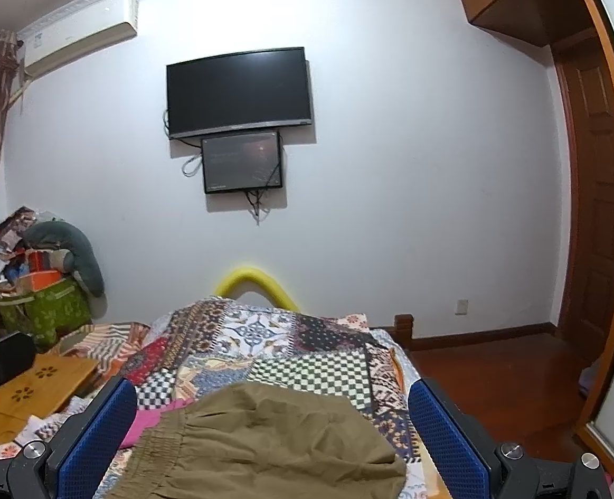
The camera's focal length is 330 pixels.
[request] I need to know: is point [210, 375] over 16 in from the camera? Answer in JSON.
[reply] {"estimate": true}
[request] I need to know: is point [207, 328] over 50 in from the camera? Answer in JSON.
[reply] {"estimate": false}
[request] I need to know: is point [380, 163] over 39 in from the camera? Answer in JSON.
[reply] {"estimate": true}
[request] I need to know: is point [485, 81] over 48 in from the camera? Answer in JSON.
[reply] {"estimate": true}
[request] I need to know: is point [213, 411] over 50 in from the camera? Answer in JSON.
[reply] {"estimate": false}
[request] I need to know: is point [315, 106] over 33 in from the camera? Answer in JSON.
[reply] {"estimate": true}
